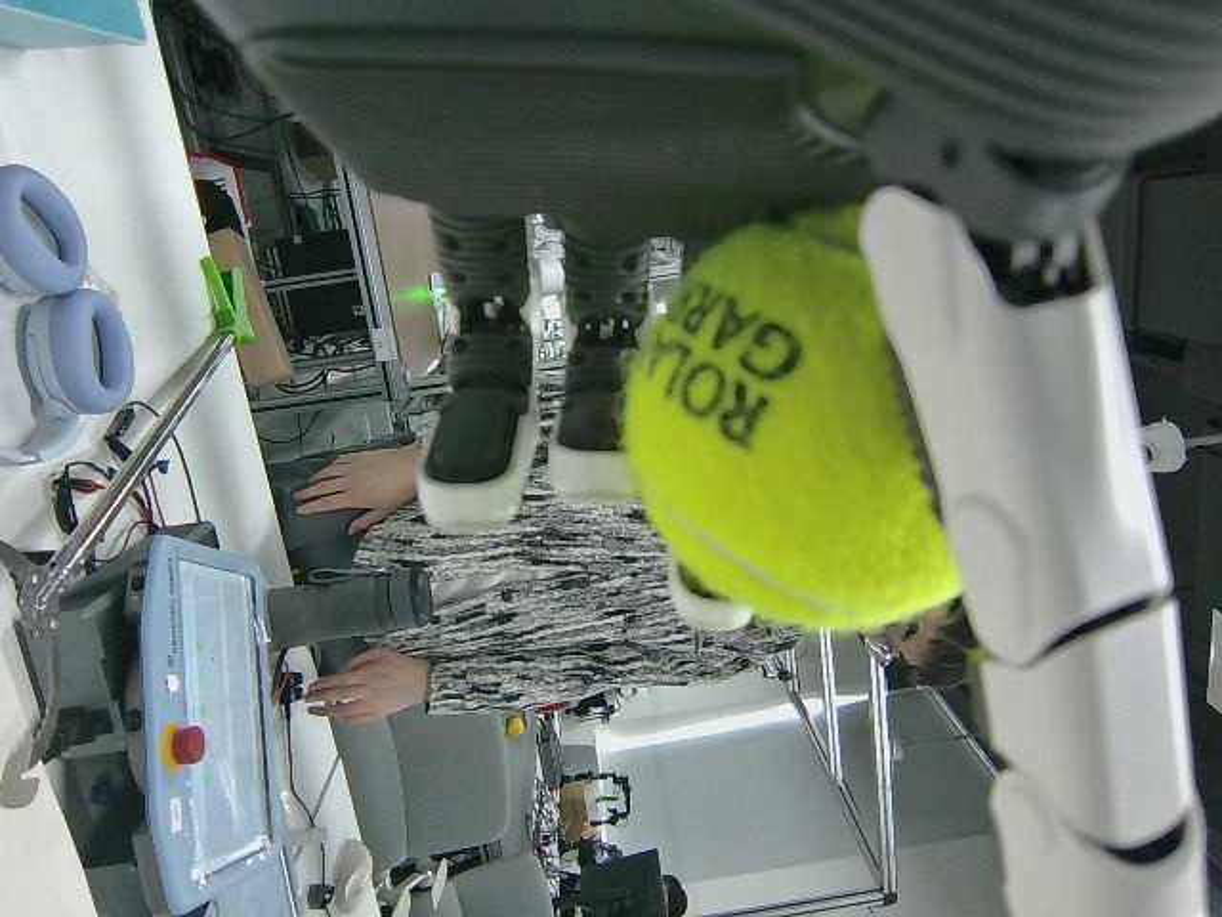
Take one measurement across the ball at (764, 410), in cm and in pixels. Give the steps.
Actual size: about 4.9 cm
Endpoints: (719, 245), (823, 626)
Apparent size = sqrt((823 - 719)^2 + (626 - 245)^2) = 395 px
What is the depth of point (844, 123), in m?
0.076
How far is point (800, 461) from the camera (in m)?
0.098
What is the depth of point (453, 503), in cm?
17.0
